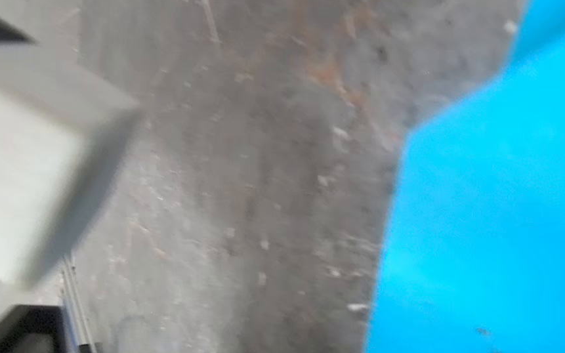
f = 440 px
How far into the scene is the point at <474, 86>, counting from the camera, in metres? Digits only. 0.09
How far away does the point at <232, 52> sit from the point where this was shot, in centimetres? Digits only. 19
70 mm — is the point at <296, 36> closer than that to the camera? No
